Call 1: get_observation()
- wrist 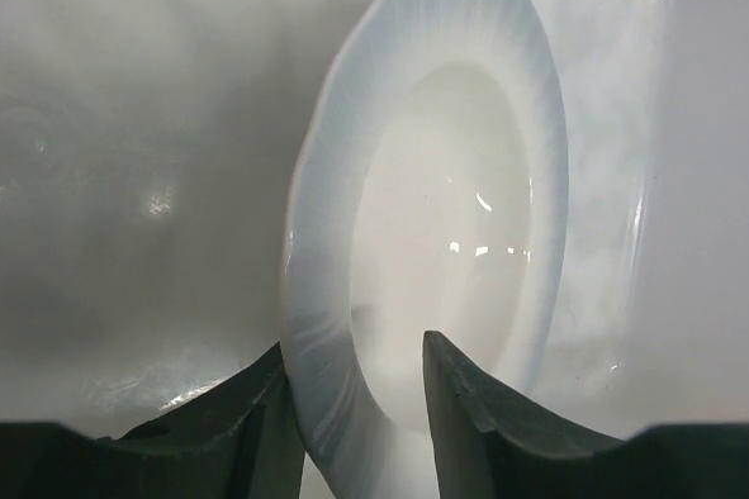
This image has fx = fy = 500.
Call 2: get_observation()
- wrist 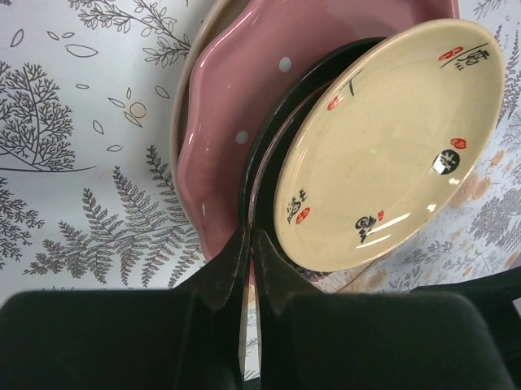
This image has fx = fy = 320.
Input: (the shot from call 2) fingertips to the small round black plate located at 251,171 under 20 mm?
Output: No.
